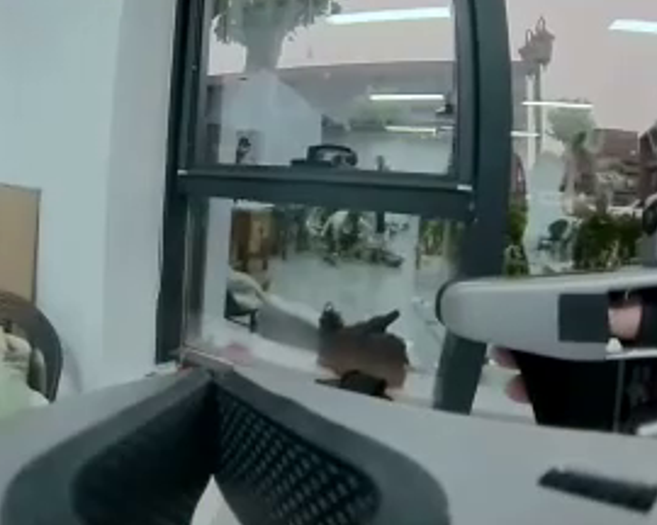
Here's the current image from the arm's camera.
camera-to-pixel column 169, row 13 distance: 90.5 cm
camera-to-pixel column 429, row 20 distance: 87.0 cm
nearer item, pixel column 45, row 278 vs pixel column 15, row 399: pixel column 15, row 399
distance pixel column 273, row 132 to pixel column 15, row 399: 99.2 cm
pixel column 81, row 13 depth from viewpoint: 75.0 cm
